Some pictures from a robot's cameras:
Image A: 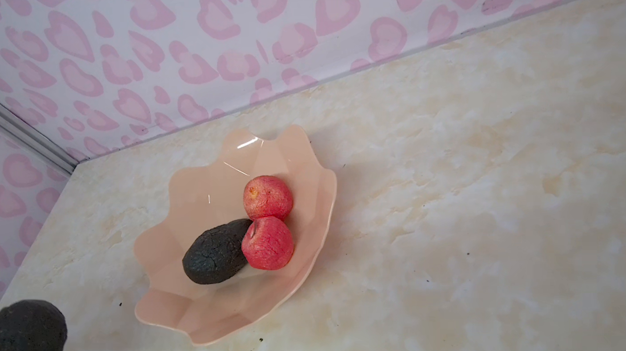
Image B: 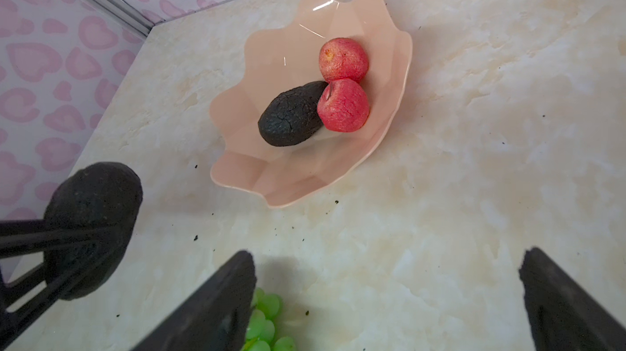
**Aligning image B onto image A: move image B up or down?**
Down.

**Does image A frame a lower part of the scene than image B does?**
No.

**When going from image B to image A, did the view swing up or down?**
Up.

